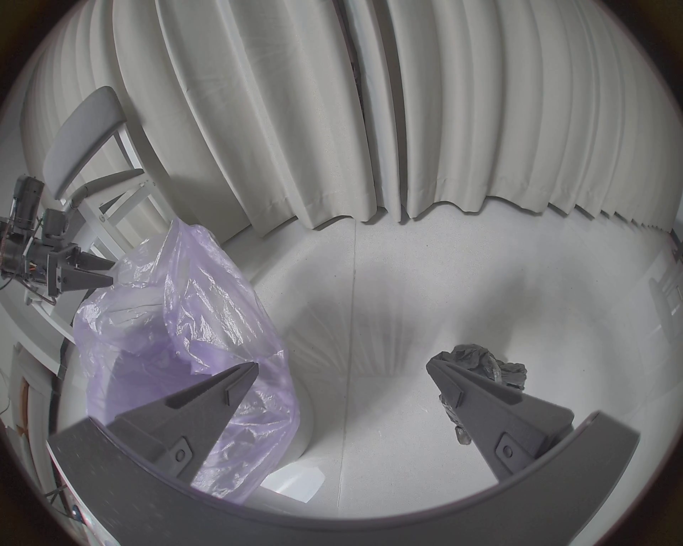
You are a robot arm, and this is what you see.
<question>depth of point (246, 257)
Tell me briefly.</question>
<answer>59.7 cm.</answer>
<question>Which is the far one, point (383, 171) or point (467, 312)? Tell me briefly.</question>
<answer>Point (383, 171).</answer>
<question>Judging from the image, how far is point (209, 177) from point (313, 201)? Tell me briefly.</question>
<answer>That's roughly 40.1 cm.</answer>
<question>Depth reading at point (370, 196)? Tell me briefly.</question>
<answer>48.5 cm.</answer>
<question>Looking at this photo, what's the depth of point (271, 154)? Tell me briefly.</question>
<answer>I'd estimate 49.1 cm.</answer>
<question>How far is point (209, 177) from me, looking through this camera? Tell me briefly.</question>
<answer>It's about 51.5 cm away.</answer>
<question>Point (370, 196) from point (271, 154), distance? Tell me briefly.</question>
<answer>The distance is about 33.6 cm.</answer>
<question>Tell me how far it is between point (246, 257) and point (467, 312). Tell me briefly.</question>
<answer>Around 65.6 cm, point to point.</answer>
